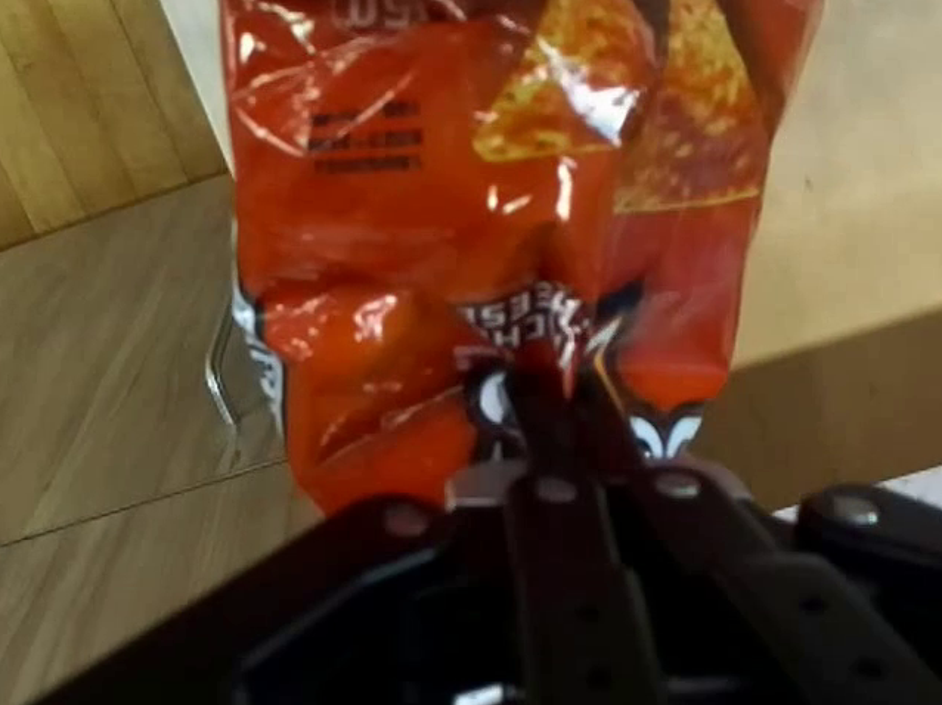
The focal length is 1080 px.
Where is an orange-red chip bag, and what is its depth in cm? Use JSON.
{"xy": [510, 75], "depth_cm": 14.5}
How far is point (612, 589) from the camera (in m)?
0.102
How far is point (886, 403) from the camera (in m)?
0.383
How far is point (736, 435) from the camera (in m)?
0.390
